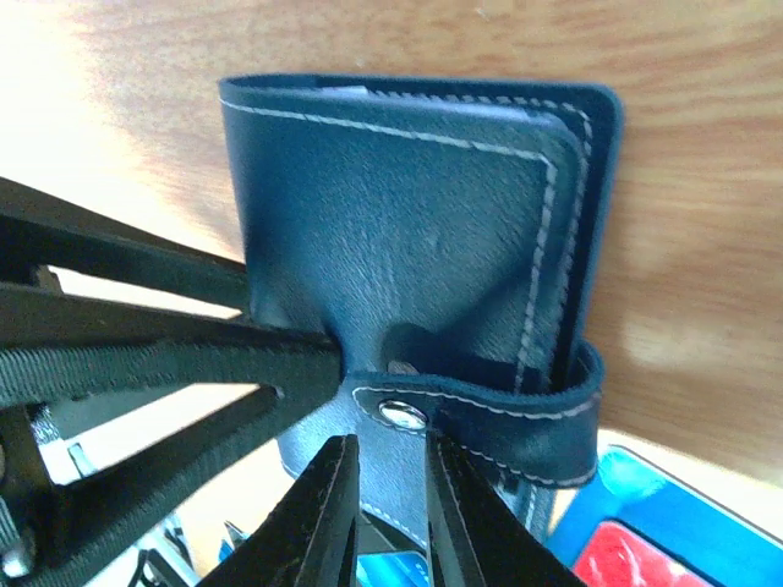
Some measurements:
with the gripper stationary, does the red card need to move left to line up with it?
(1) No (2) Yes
2

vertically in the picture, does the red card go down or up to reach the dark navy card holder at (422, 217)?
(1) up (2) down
1

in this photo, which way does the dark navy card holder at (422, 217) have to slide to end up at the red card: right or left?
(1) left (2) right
2

